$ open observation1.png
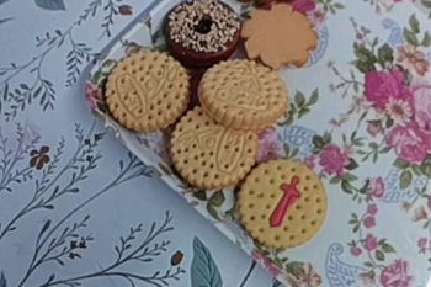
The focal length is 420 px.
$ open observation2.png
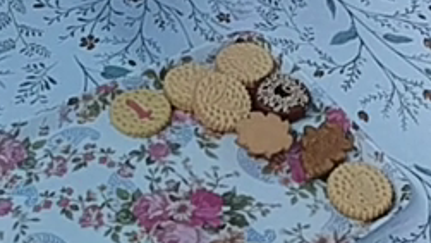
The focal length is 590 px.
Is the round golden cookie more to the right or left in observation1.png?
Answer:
right
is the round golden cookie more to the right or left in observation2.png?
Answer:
right
